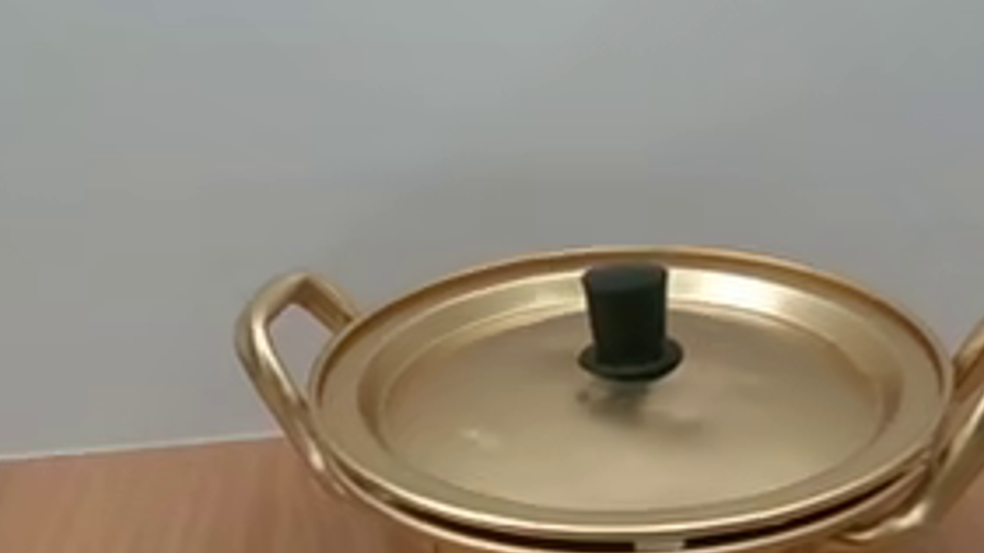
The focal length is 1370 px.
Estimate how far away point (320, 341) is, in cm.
44.9
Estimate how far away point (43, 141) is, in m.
0.438
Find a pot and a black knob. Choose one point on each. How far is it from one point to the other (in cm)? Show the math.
Pot: at (632, 460), depth: about 31.9 cm
Black knob: at (625, 295), depth: about 34.1 cm
Difference in the image plane: about 4.1 cm
Depth difference = 34.1 - 31.9 = 2.2 cm
Distance = sqrt(difference in the image plane^2 + depth difference^2) = sqrt(4.1^2 + 2.2^2) = 4.7 cm
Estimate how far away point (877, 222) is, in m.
0.484
